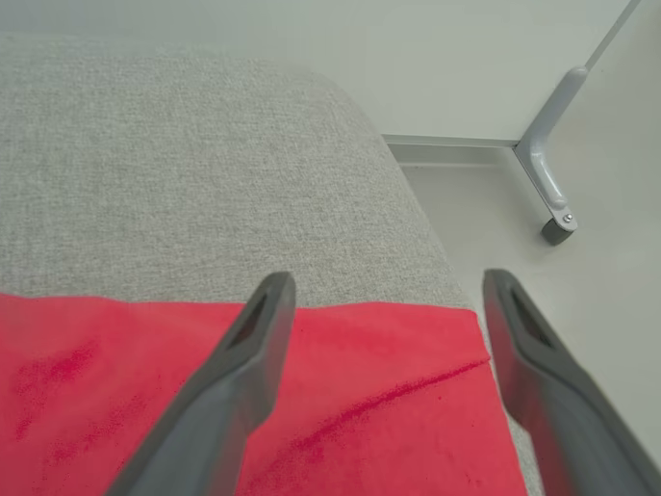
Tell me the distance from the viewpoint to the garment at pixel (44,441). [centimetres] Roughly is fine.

About 15 centimetres from the camera.

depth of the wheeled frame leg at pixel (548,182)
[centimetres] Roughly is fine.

It's 86 centimetres away.

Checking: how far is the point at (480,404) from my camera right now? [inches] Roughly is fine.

The depth is 8 inches.

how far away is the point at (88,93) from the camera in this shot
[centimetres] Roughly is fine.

Its depth is about 25 centimetres.

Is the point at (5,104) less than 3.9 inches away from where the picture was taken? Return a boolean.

false

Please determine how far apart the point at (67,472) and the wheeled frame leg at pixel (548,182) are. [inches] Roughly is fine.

Somewhere around 35 inches.

